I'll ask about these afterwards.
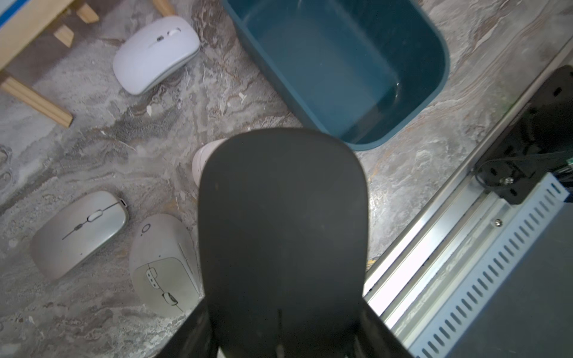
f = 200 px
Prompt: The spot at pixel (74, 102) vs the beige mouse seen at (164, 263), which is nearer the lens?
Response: The beige mouse seen at (164, 263).

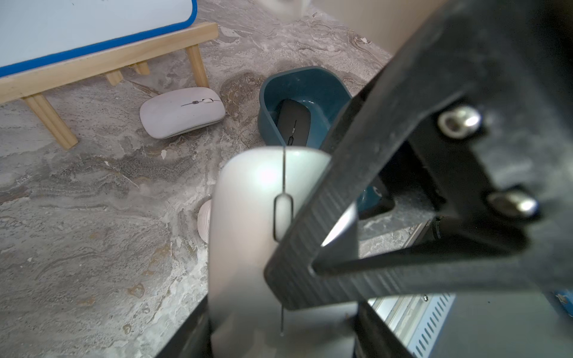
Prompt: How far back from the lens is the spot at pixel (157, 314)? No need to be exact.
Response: ~218 mm.

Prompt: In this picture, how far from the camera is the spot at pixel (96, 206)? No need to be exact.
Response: ~227 mm.

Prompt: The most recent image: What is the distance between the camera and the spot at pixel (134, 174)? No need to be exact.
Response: ~249 mm.

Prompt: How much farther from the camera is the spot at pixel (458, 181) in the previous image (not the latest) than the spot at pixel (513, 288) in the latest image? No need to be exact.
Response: 213 mm.

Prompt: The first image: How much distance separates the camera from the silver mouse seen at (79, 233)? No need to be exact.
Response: ~218 mm.

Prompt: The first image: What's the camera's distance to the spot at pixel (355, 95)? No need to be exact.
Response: ~263 mm.

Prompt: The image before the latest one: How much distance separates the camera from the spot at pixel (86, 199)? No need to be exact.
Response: ~226 mm.

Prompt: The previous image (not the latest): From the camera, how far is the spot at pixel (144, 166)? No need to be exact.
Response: ~248 mm.

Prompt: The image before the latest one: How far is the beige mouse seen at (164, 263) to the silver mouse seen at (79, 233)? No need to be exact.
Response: ~104 mm.

